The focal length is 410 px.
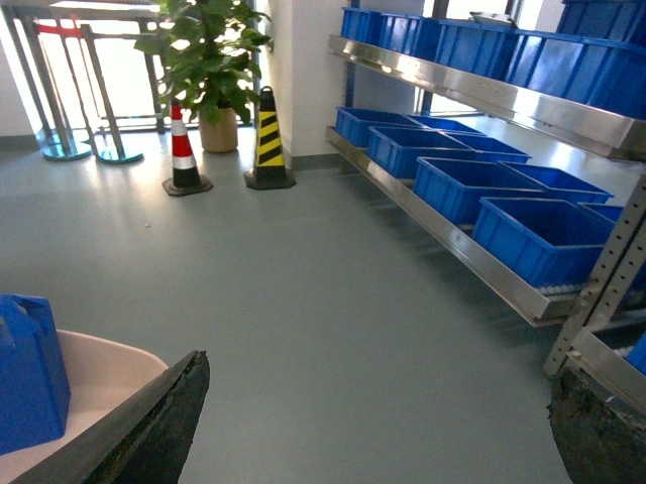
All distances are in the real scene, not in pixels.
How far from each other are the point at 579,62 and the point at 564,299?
691 mm

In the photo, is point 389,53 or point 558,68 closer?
point 558,68

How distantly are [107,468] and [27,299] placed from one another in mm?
237

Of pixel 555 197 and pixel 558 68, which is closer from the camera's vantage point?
pixel 558 68

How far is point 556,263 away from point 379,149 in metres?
1.151

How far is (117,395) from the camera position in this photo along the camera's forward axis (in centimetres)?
26.7

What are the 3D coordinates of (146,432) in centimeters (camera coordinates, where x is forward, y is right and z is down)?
(7.3, -3.4, 3.3)

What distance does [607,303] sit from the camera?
1.205 m

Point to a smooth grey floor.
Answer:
[333,334]

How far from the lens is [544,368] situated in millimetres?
1470

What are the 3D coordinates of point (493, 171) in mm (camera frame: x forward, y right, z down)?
(2020, 811, -390)

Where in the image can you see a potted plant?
[207,61]

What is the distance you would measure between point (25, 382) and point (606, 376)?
4.239ft

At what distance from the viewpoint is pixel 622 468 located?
0.244 ft

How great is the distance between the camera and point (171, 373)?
0.092m

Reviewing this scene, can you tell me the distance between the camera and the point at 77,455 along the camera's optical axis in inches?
2.58

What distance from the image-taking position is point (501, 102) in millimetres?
1284

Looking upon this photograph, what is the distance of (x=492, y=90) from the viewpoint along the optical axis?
1315 mm

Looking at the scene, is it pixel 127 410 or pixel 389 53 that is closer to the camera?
pixel 127 410
